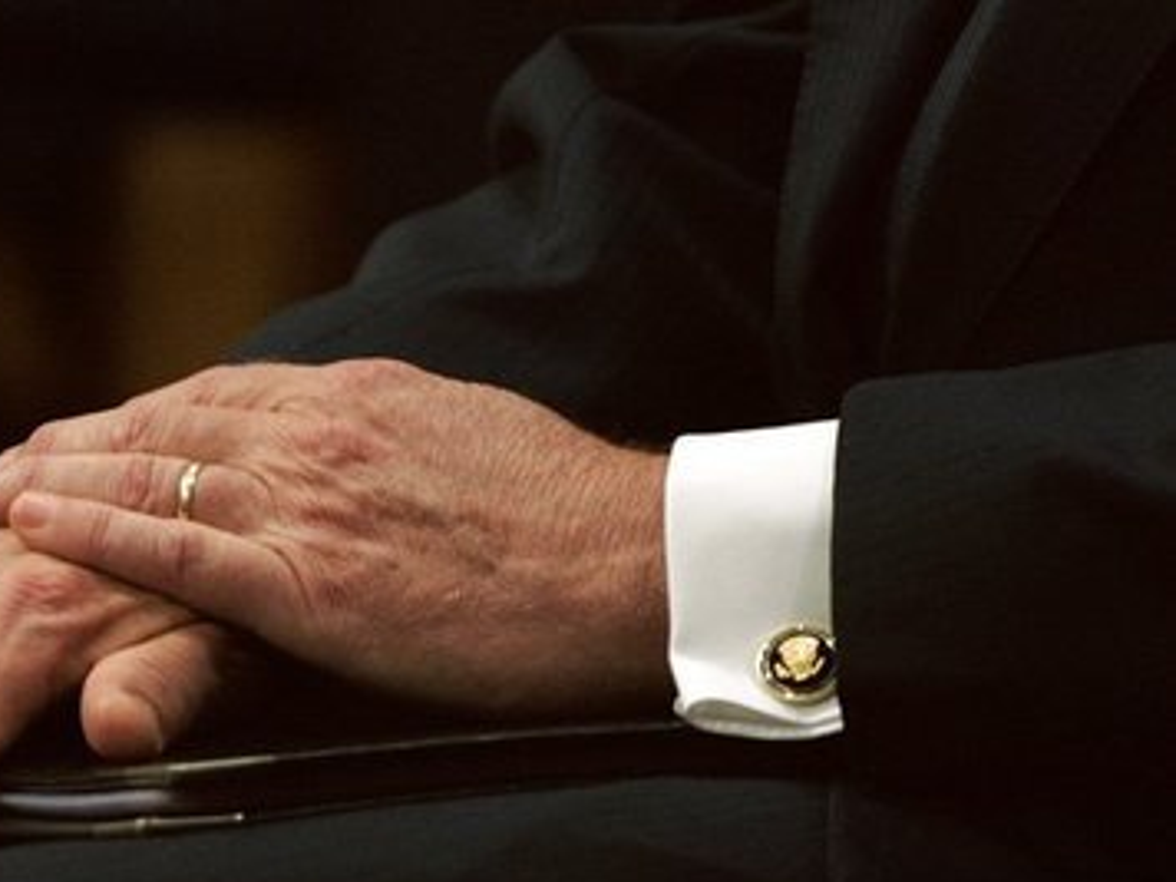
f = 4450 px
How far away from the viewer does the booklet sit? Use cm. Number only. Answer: 100.9
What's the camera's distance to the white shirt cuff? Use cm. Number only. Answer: 104.9
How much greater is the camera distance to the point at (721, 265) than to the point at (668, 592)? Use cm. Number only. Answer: 18.1
